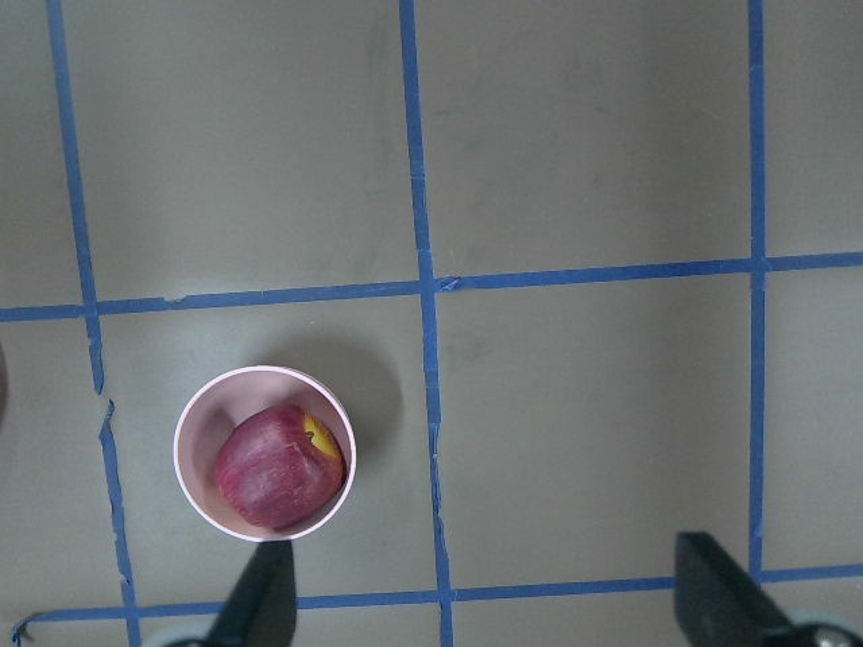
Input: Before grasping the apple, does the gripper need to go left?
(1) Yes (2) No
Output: 1
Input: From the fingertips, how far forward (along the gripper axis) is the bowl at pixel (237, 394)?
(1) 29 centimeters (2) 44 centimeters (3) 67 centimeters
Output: 1
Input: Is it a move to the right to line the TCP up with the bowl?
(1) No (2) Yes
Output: 1
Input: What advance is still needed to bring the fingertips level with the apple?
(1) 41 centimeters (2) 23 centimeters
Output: 2
